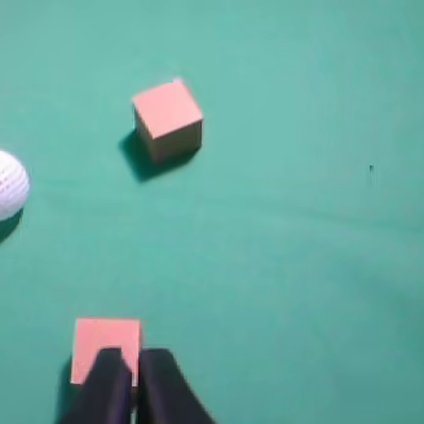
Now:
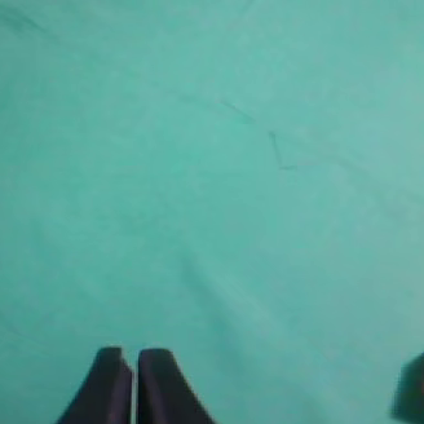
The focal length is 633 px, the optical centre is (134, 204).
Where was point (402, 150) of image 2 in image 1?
[29, 135]
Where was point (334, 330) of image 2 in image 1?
out of view
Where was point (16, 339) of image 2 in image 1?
out of view
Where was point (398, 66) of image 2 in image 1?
[10, 40]
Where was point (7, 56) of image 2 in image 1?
out of view
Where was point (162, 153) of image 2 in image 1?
out of view
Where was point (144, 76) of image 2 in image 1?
out of view
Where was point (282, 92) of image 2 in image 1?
out of view
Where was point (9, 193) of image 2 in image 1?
out of view
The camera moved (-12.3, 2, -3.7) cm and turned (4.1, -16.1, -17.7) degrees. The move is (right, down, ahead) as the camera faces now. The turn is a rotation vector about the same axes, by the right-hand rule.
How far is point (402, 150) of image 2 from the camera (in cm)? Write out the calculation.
In image 1: (29, 135)
Lens distortion: small
With the camera's turn undone = (29, 135) rotated by (-4.1, 16.1, 17.7) degrees = (224, 179)
Shift in x = 224 - 402 = -178 px
Pixels from centre = 224 - 134 = 90 px
Depth = (focal length · move right - pixels from centre · move ahead) / shift = (633 · (-12.3) - 90 · (-3.7)) / (-178) = (-7785.9 - (-333)) / (-178) = -7452.9 / (-178) = 41.9 cm
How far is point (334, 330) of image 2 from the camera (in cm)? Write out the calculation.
In image 1: out of view, so can't triangulate
Depth ≈ 36.9 cm
